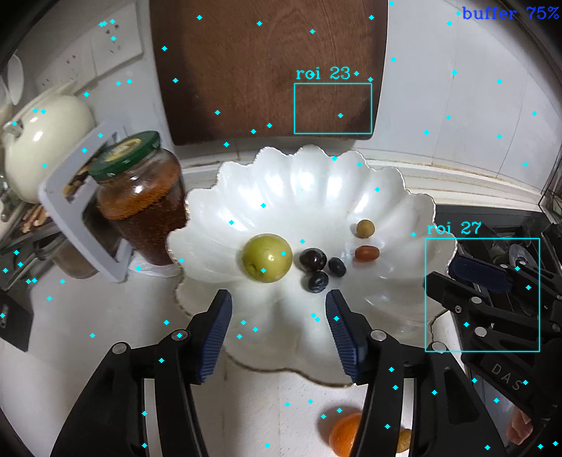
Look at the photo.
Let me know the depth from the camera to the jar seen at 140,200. The camera is separated from the jar seen at 140,200 by 16.7cm.
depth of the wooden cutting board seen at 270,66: Measured from the camera, the wooden cutting board seen at 270,66 is 18.2cm away.
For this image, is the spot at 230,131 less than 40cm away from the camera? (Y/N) Y.
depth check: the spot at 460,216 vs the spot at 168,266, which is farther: Between the spot at 460,216 and the spot at 168,266, the object deeper in the scene is the spot at 460,216.
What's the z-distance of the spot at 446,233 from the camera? As far as I can tell, the spot at 446,233 is 17.8cm from the camera.
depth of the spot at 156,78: The camera sees the spot at 156,78 at a depth of 19.2cm.
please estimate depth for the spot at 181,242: Seen from the camera, the spot at 181,242 lies at a depth of 18.7cm.
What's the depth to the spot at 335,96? As far as I can tell, the spot at 335,96 is 20.8cm from the camera.
